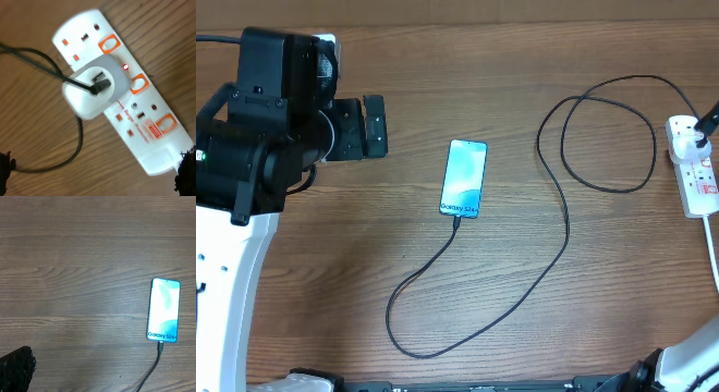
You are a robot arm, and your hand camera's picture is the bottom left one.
Question: I need to line up with the phone @ 164,310. How far sideways?
Answer: Something like 11.0 cm right.

Question: Approach-axis distance from fingertips to the phone @ 164,310, please.
Answer: Something like 31.2 cm.

